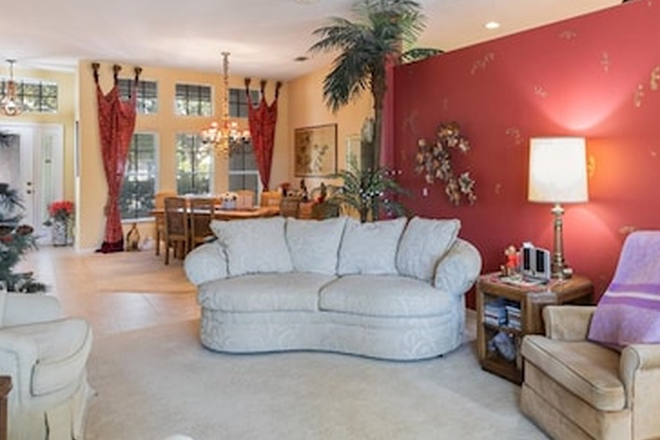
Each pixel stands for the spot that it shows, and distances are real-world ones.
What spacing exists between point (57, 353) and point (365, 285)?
1.81m

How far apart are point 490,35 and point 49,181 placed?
7723 mm

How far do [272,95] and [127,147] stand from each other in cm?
260

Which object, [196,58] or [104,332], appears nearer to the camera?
[104,332]

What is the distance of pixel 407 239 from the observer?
406 centimetres

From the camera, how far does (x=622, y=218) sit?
307cm

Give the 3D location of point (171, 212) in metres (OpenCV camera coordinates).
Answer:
(-2.01, -0.14, 7.32)

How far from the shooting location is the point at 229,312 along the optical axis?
3.89m

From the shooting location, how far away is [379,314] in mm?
3579

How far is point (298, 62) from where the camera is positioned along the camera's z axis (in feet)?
26.2

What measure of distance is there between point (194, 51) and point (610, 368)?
673 centimetres

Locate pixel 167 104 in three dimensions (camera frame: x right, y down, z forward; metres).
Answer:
(-2.62, -1.97, 9.04)

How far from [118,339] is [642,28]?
433cm

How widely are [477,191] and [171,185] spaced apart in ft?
20.5

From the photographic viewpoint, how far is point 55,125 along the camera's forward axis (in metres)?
9.60

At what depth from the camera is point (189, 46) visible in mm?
7030

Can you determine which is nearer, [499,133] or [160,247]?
[499,133]

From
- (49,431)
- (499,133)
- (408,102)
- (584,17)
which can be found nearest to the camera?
(49,431)

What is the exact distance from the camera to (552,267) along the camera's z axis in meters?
3.35

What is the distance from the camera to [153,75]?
887 centimetres

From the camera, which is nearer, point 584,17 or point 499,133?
point 584,17

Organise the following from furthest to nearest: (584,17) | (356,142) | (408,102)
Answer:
(356,142)
(408,102)
(584,17)

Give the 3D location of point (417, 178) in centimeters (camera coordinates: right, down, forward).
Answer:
(88, -42, 505)
